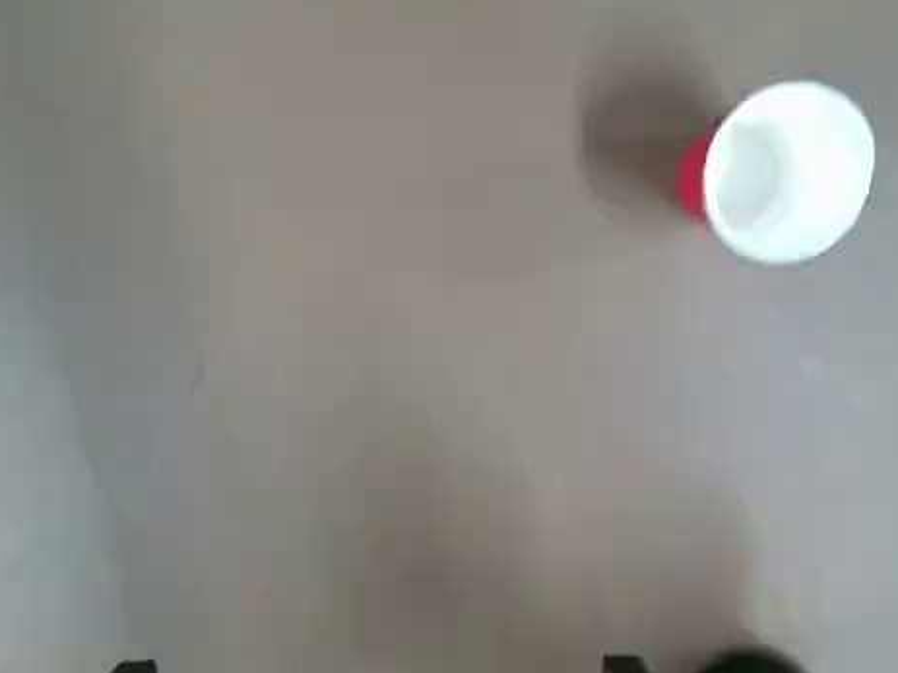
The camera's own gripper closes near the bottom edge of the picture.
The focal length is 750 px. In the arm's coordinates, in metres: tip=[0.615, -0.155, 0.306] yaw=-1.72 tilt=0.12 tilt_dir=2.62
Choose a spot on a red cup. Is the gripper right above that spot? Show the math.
Red cup: at (776, 171)
Going straight down, the gripper lands at: (438, 375)
Offset right in the image ≈ 0.185 m
Offset up in the image ≈ 0.115 m
Image right, in the arm's axes = (cos(yaw), sin(yaw)) = (cos(-1.72), sin(-1.72)) = (-0.149, -0.989)
Image up, in the arm's axes = (-sin(yaw), cos(yaw)) = (0.989, -0.149)
Move = offset right · image right + offset up · image up = 0.185 · (-0.149, -0.989) + 0.115 · (0.989, -0.149) = (0.086, -0.200) m
Goal = tip + move = (0.615, -0.155) + (0.086, -0.200) = (0.701, -0.355) m
Length of the move = √(0.086² + (-0.200)²) = 0.218 m
Lined up (within 0.02 m)? 0.218 ≥ 0.02, so no
